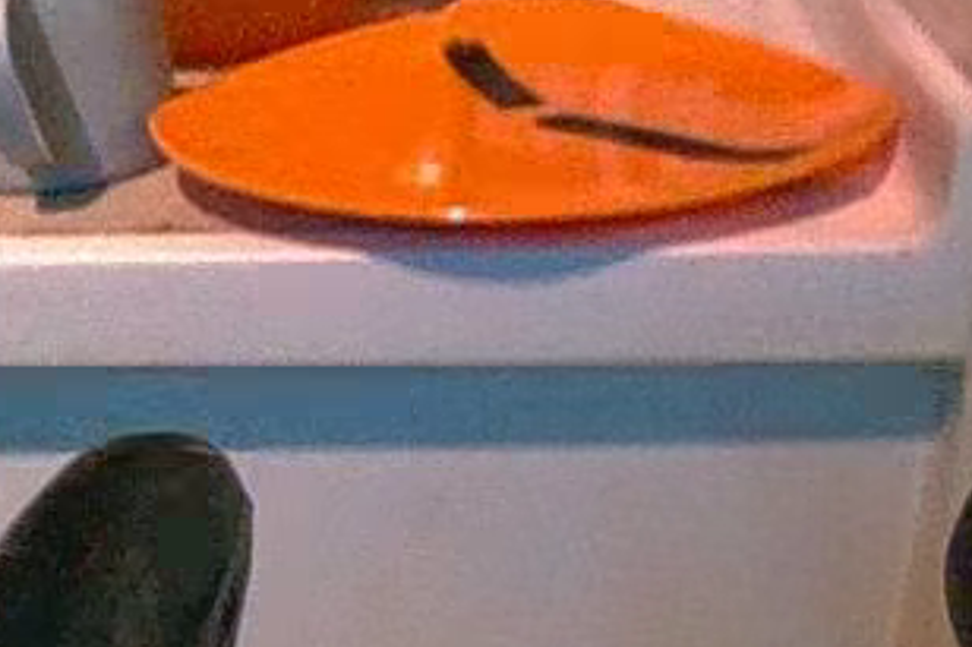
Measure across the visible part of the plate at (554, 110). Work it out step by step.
Actual span ~ 22.5 cm
Endpoints: (159, 110), (897, 110)
Span in pixels = 897 - 159 = 738 px
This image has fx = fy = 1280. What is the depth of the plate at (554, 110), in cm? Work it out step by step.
Depth = focal length * actual span / span in pixels = 1280 * 22.5 / 738 = 39.0 cm
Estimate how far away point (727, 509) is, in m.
0.381
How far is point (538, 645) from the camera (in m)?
0.415
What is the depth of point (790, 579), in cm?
39.2
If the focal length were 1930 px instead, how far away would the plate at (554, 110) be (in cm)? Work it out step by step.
Depth = focal length * actual span / span in pixels = 1930 * 22.5 / 738 = 58.8 cm
